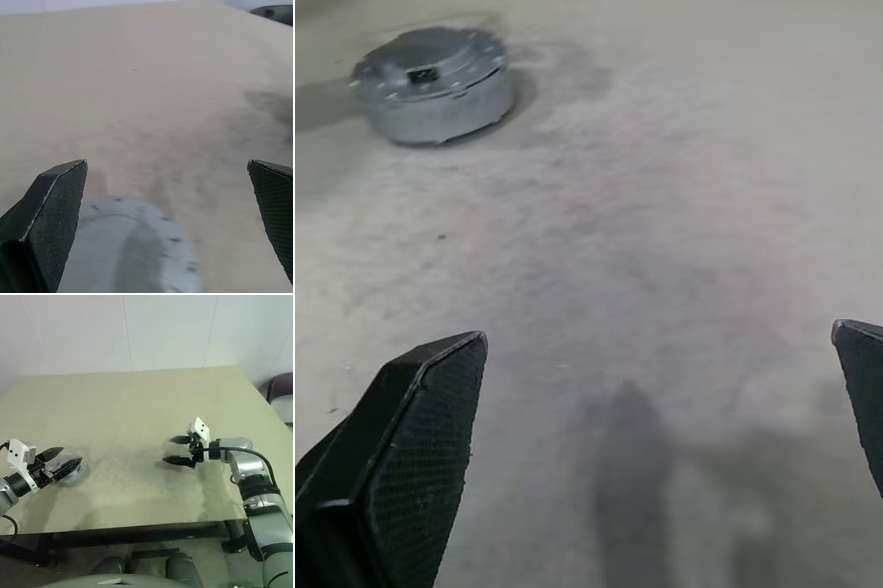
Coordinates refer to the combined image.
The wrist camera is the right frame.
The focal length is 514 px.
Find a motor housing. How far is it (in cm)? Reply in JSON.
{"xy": [434, 85], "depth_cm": 26.8}
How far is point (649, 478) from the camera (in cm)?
15.1
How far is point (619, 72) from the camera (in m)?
0.32
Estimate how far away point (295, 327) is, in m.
0.21
